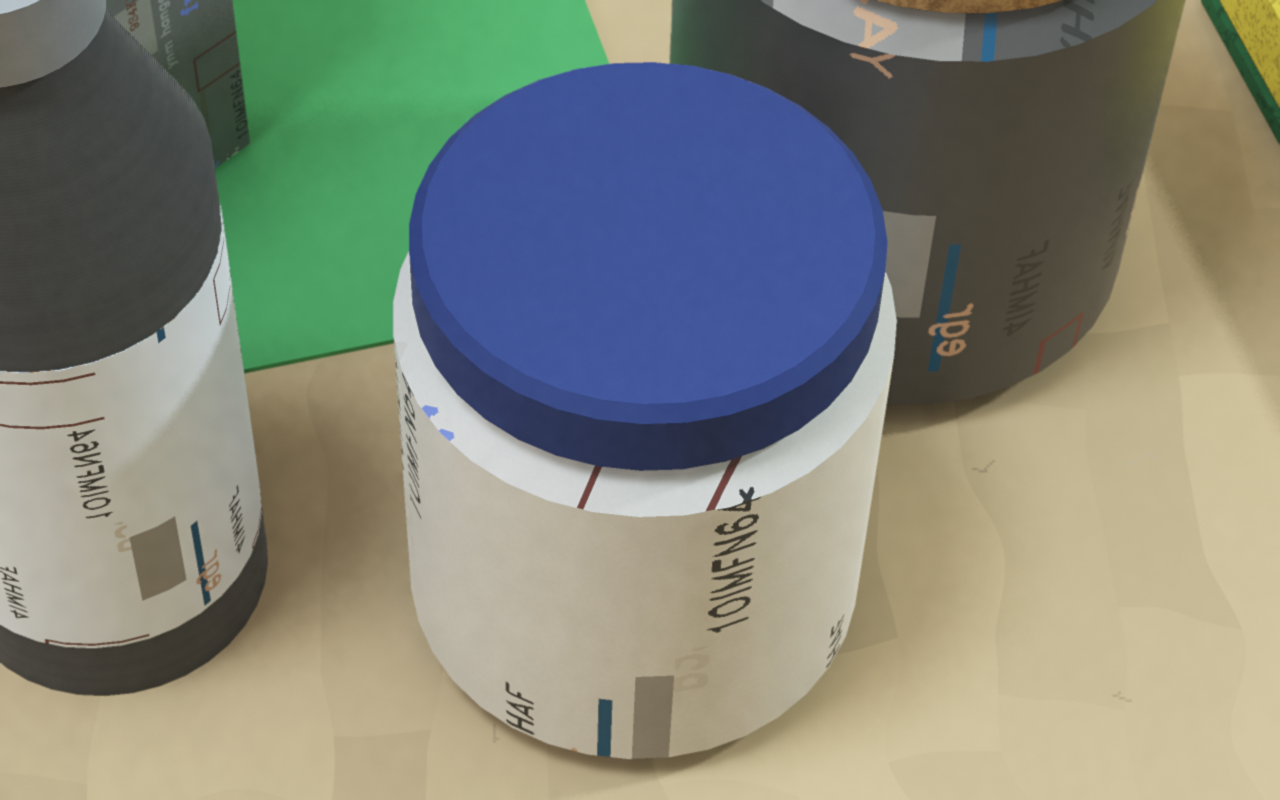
<question>Need the farther of the jar at (641,404) and the surface at (408,753) from the camera.</question>
<answer>surface at (408,753)</answer>
<question>Does the surface at (63,741) sit beyond the 25 inches mark from the camera? Answer yes or no.</question>
<answer>No.</answer>
<question>Can you see whether the surface at (635,147) or the surface at (923,505) is farther from the camera?</question>
<answer>surface at (923,505)</answer>
